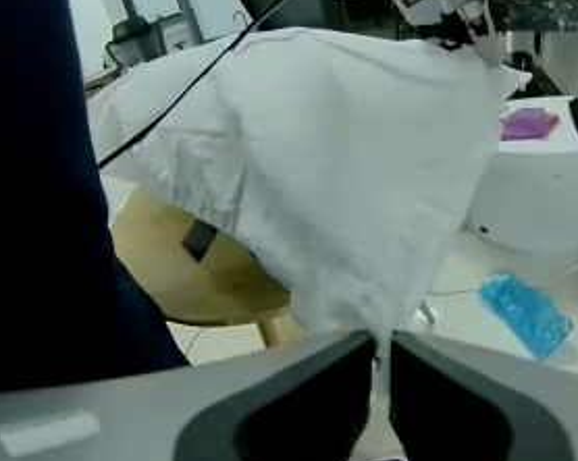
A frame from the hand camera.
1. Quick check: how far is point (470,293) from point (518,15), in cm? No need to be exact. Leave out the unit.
107
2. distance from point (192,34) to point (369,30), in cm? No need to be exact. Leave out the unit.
201
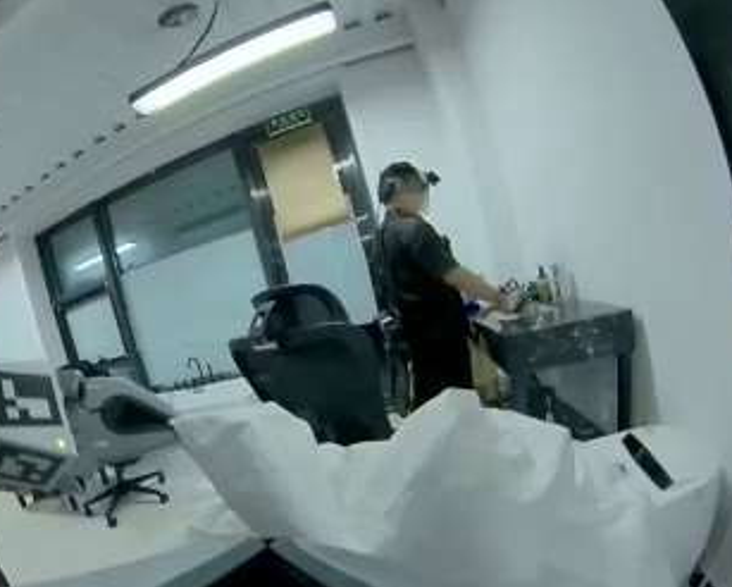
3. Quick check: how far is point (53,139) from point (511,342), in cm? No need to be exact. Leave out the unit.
340
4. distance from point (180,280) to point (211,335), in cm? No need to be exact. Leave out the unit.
59
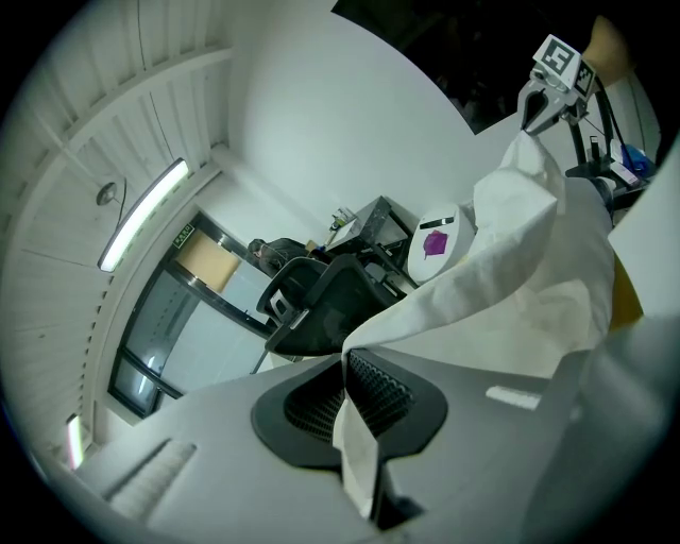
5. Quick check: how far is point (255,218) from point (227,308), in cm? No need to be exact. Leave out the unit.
136
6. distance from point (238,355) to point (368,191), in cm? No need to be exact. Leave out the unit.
275
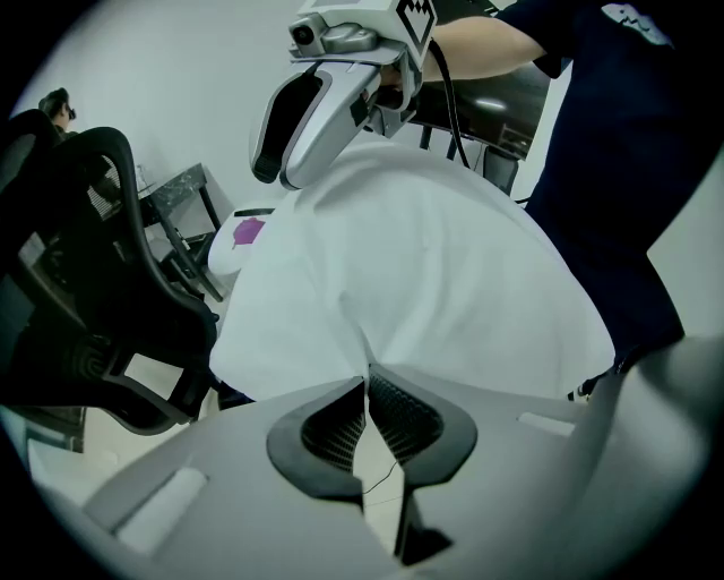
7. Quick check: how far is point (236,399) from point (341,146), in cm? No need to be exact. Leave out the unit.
86
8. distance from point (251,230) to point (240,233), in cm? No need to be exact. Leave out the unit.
6
